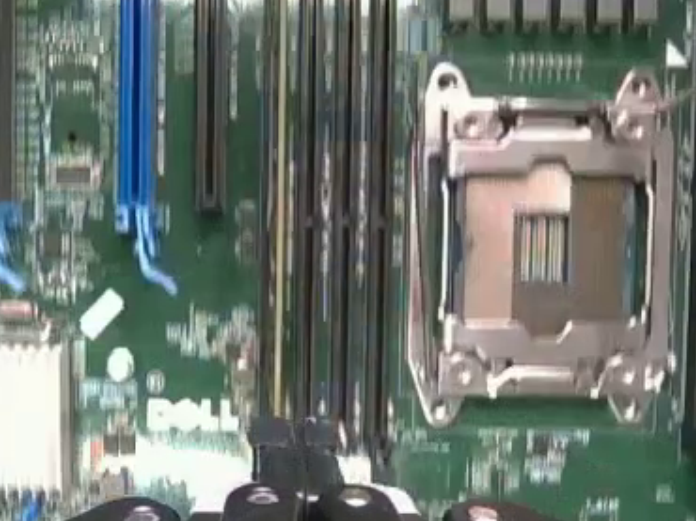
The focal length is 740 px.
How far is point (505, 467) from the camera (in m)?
0.22
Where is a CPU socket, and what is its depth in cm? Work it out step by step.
Position in the image: (542, 200)
Edge pixels: (539, 100), (539, 395)
Apparent span = 395 - 100 = 295 px
Physical span ~ 8.5 cm
Distance from the camera = focal length * physical span / apparent span = 740 * 8.5 / 295 = 21.3 cm
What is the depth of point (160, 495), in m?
0.22
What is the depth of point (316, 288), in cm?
21.2
